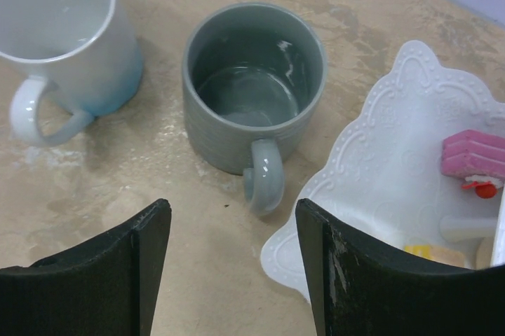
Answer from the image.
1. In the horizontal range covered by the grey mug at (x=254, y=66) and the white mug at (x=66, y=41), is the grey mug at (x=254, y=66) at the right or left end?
right
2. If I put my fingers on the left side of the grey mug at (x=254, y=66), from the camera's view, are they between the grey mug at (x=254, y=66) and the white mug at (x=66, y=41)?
yes
